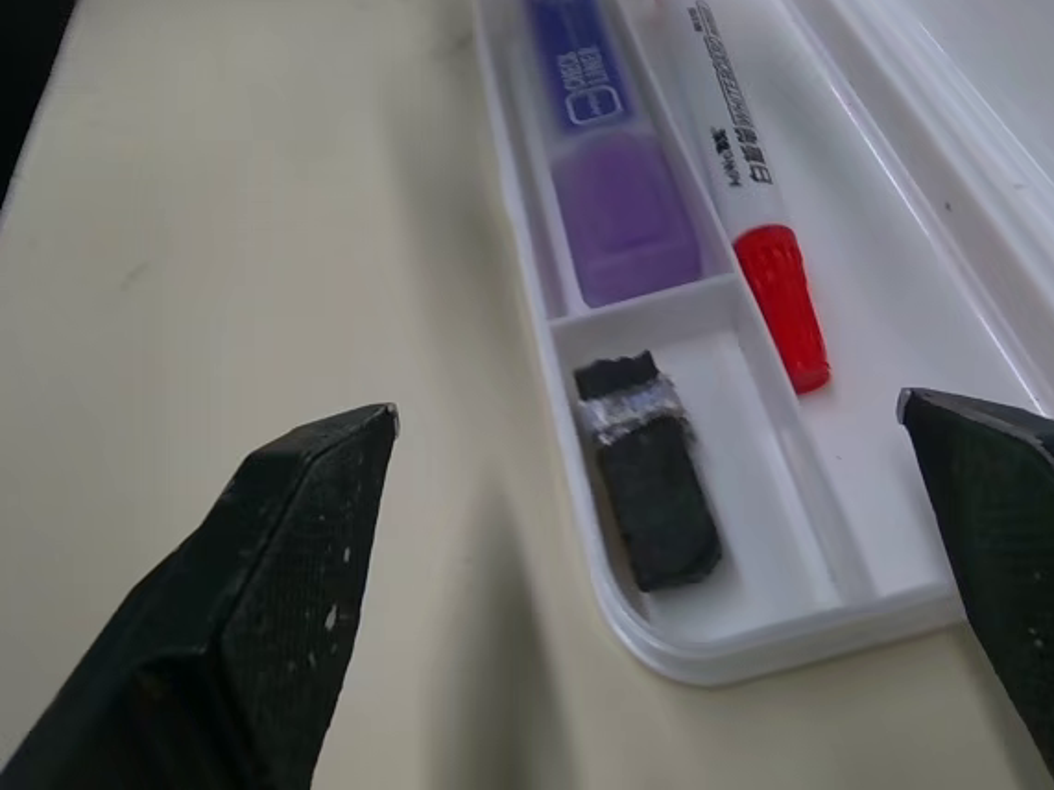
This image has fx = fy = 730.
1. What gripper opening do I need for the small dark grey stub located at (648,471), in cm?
1.7 centimetres
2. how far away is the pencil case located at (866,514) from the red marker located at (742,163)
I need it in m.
0.079 metres
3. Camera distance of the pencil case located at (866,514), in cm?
12.6 centimetres
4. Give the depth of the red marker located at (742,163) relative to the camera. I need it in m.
0.160 metres
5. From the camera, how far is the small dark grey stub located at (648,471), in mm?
130 millimetres
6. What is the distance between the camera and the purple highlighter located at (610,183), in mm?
162 millimetres
